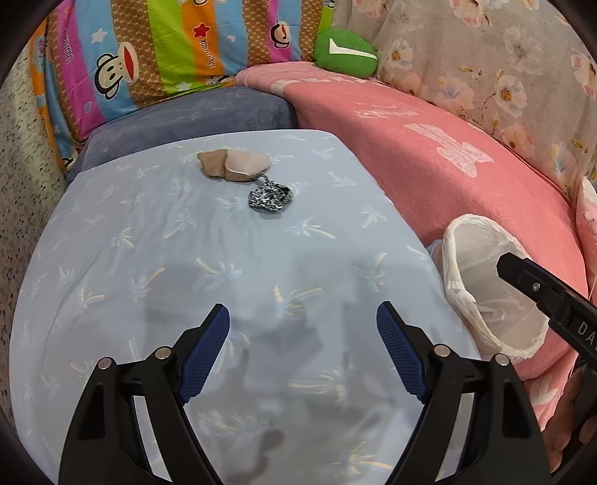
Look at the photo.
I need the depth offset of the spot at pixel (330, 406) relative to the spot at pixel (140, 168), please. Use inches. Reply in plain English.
Approximately -7.5 inches.
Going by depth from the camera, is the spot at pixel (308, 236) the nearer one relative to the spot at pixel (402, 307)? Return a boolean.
False
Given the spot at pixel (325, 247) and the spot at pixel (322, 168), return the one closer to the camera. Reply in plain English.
The spot at pixel (325, 247) is the nearer one.
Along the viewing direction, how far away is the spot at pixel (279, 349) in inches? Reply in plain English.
Its depth is about 7.2 inches.
